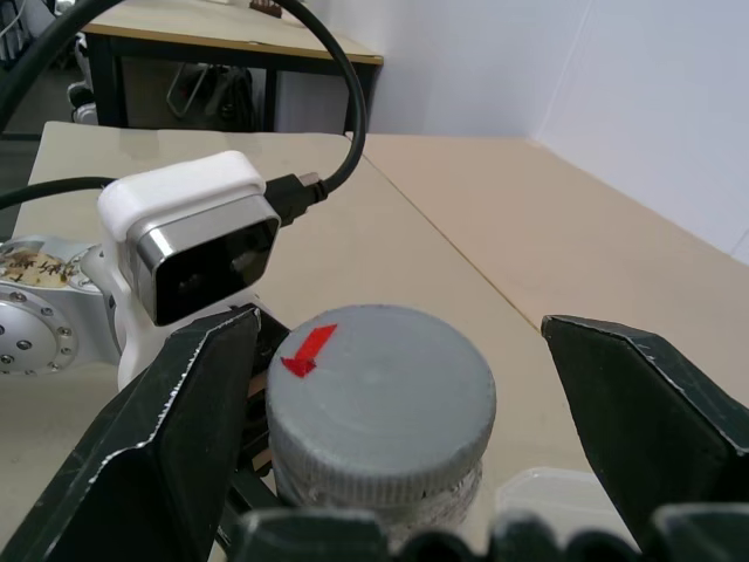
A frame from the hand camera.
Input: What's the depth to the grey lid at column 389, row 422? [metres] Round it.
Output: about 0.08 m
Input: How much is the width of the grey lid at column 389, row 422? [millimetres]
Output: about 43 mm
